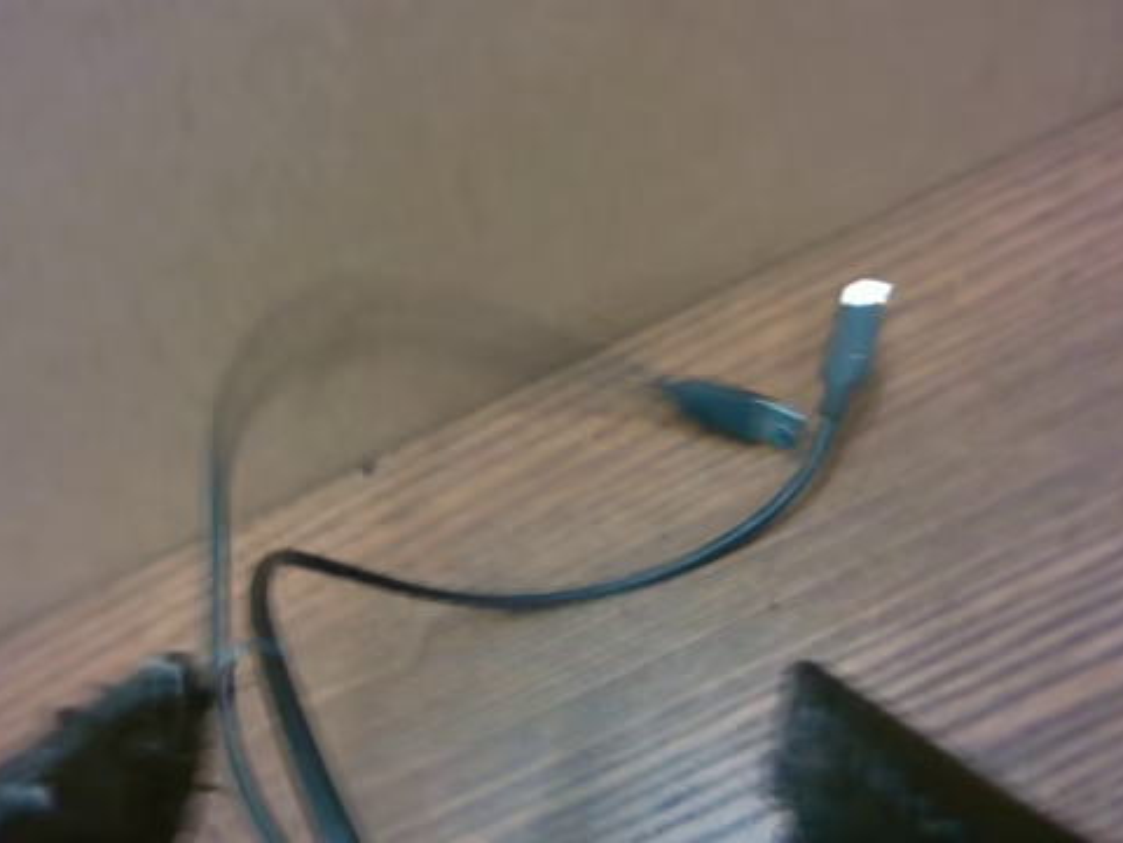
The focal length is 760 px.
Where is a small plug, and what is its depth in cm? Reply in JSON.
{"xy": [733, 410], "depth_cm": 24.7}
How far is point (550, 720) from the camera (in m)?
0.207
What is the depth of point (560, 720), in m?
0.206
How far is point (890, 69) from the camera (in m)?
0.255
